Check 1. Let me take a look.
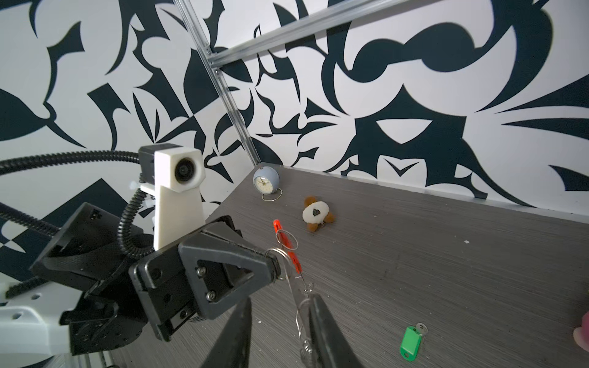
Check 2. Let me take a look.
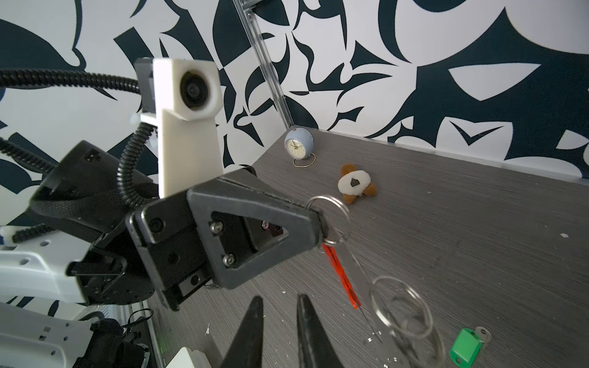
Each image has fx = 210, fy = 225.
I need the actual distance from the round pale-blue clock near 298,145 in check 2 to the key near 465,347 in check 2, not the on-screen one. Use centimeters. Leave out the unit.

50.2

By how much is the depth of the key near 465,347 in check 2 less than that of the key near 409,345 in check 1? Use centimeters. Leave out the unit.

5.9

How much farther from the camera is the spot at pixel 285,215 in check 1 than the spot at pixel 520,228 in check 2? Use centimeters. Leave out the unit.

30.5

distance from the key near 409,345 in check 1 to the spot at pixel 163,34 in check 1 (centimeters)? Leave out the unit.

93.1

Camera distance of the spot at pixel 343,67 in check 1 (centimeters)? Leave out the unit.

49.8

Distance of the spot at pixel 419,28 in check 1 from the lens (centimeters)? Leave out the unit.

37.5

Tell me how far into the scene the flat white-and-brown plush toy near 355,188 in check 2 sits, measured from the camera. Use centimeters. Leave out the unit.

48.2

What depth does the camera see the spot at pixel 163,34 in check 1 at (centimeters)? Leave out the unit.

62.7

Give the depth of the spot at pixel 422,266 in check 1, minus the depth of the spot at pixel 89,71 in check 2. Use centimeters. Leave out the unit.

-7.1

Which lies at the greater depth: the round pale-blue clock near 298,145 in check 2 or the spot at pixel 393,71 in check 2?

round pale-blue clock near 298,145 in check 2

